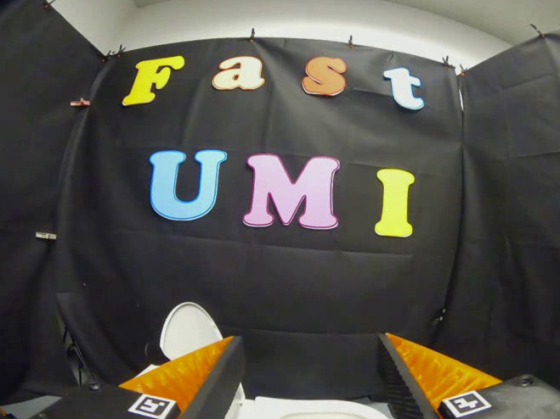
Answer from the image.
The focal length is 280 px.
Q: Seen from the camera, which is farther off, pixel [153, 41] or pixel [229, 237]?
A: pixel [153, 41]
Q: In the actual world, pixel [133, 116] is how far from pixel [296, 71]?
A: about 767 millimetres
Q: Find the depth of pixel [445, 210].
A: about 1036 millimetres
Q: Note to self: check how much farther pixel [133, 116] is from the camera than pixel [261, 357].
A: about 143 millimetres
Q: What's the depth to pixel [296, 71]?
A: about 1127 millimetres
